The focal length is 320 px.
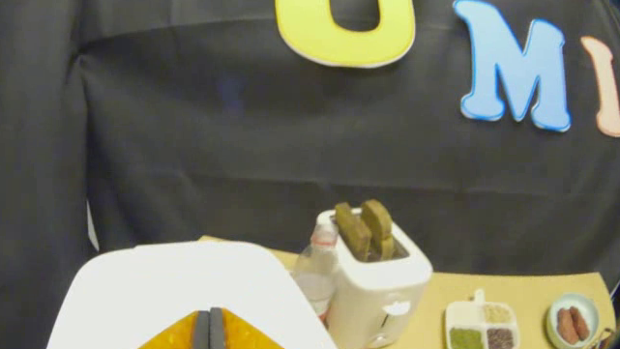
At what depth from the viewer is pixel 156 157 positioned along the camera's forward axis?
2.235 feet

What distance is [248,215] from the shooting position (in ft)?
2.364

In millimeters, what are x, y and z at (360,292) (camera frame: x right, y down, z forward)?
(77, 173, 383)

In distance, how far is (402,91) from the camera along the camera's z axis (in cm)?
62.1

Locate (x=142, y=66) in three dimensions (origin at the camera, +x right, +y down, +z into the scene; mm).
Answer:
(-382, -304, 618)

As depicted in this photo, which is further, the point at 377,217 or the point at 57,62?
the point at 57,62

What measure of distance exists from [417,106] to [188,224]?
635 millimetres

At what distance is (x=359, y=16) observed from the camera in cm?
59.6

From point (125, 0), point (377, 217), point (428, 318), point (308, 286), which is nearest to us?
point (308, 286)

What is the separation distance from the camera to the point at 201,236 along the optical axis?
0.742 m

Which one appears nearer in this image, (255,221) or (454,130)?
(454,130)

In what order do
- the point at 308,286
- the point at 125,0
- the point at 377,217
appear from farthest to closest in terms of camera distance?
the point at 125,0 → the point at 377,217 → the point at 308,286

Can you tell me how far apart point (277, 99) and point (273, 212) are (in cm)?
29.2

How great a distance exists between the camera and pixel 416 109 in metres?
0.629

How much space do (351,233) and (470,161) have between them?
15.30 inches

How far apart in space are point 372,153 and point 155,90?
524mm

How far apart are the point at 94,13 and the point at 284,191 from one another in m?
0.737

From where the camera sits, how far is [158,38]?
0.599 metres

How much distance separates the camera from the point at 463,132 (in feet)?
2.076

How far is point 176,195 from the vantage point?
71.1 cm

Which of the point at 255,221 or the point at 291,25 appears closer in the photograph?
the point at 291,25

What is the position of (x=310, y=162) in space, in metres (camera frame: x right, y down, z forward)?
(0.003, -0.028, 0.675)

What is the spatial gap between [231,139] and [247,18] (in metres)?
0.314
